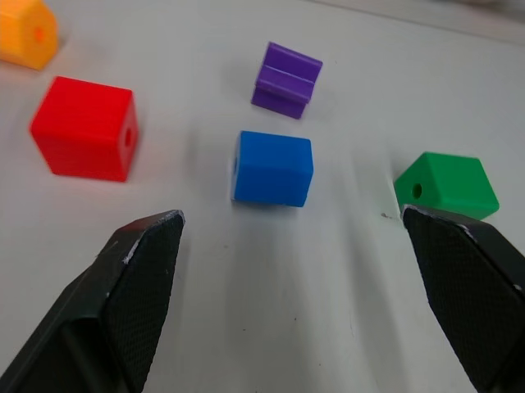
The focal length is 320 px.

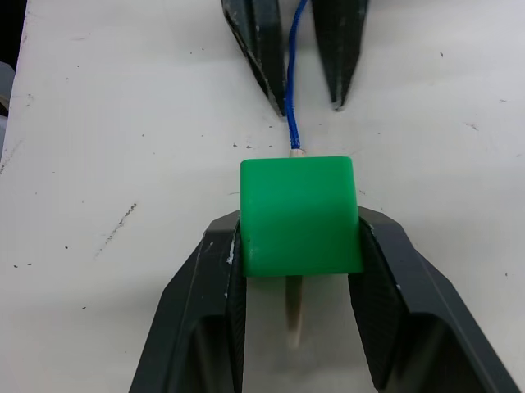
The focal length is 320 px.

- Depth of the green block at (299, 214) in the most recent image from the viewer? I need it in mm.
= 78
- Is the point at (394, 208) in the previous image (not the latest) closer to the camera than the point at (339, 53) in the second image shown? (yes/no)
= no
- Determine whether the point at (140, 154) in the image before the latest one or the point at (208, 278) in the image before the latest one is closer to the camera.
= point at (208, 278) in the image before the latest one
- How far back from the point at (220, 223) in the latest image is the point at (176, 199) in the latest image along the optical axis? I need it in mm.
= 29
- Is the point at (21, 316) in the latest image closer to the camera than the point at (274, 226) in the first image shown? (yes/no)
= yes
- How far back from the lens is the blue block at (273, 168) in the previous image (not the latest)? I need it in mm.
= 128
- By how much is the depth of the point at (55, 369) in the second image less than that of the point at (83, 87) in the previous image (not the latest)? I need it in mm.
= 33
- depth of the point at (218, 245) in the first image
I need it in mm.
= 133
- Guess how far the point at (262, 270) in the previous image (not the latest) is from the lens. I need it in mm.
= 132
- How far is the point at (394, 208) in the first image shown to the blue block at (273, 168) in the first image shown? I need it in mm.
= 80
